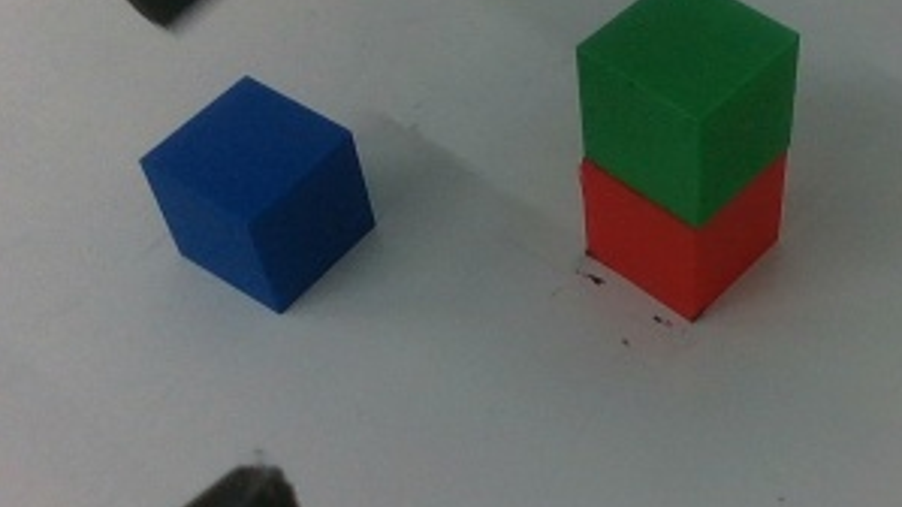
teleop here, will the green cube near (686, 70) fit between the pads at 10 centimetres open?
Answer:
yep
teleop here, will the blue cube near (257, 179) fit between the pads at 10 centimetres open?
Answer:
yep
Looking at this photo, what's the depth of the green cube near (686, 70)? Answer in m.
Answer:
0.407
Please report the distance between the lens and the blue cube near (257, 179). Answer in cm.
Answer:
44.8
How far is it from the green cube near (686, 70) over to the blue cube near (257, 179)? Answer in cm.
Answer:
14.8
